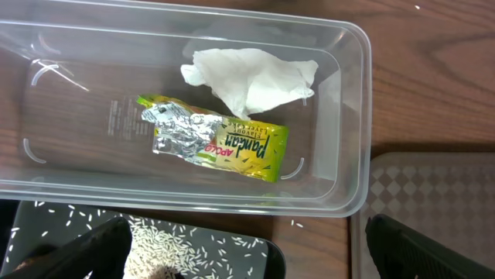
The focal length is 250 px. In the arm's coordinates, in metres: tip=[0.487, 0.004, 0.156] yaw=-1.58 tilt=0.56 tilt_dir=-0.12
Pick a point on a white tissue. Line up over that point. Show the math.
White tissue: at (257, 81)
Where the gripper would land: (241, 203)
Error right in the image ≈ 0.013 m
Error up in the image ≈ 0.093 m
Image right, in the arm's axes = (cos(yaw), sin(yaw)) = (cos(-1.58), sin(-1.58)) = (-0.009, -1.000)
Image up, in the arm's axes = (-sin(yaw), cos(yaw)) = (1.000, -0.009)
Move = error right * image right + error up * image up = 0.013 * (-0.009, -1.000) + 0.093 * (1.000, -0.009) = (0.093, -0.014) m
Goal = tip + move = (0.487, 0.004) + (0.093, -0.014) = (0.580, -0.010) m
Length of the move = sqrt(0.093^2 + (-0.014)^2) = 0.094 m
Lined up to begin with (within 0.02 m)? 0.094 >= 0.02, so no
